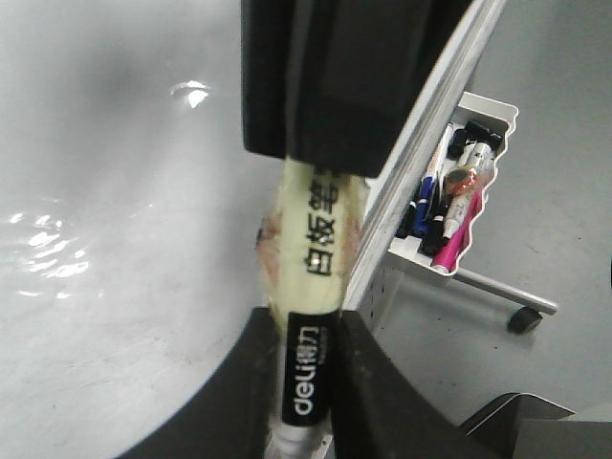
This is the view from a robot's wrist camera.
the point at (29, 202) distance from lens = 15.9 cm.
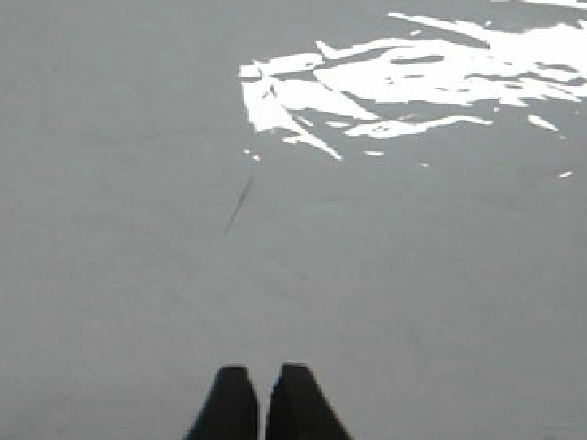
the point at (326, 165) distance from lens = 21.9 cm.
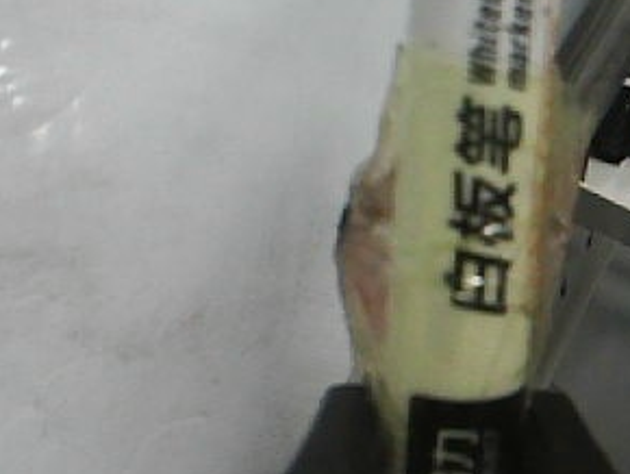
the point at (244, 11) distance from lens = 20.9 cm.
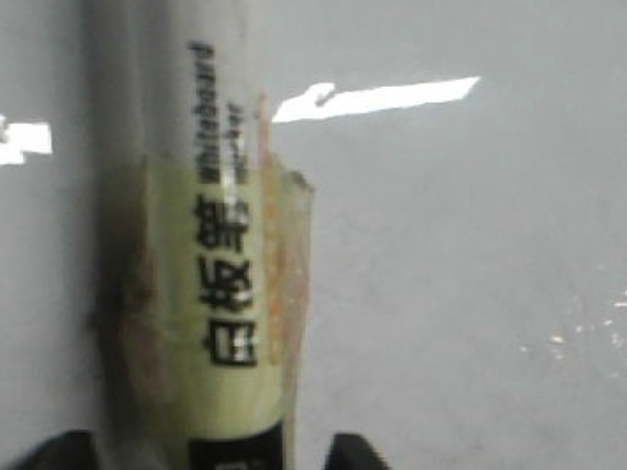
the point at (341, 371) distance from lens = 14.9 cm.
